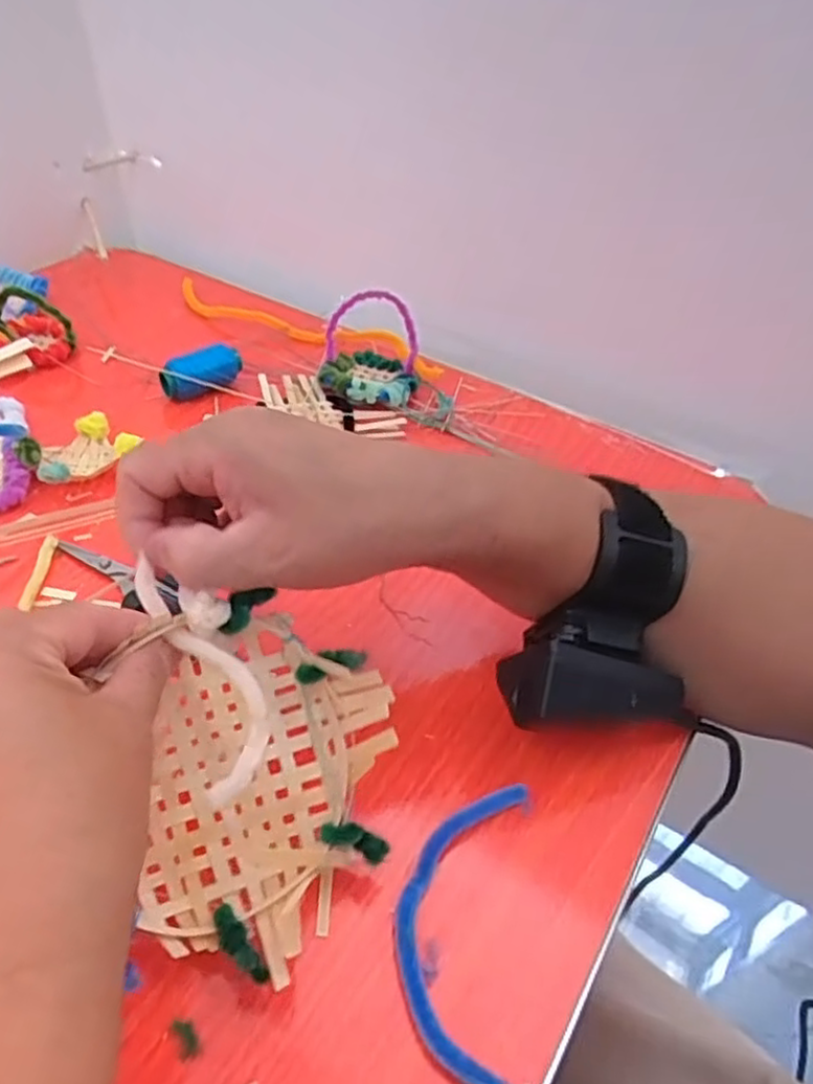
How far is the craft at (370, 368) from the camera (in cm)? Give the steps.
Opposite edges: (369, 289), (369, 407)
Real span: about 7.9 cm
Apparent span = 407 - 289 = 118 px
Focal length: about 740 px
Depth = focal length * real span / apparent span = 740 * 7.9 / 118 = 49.5 cm
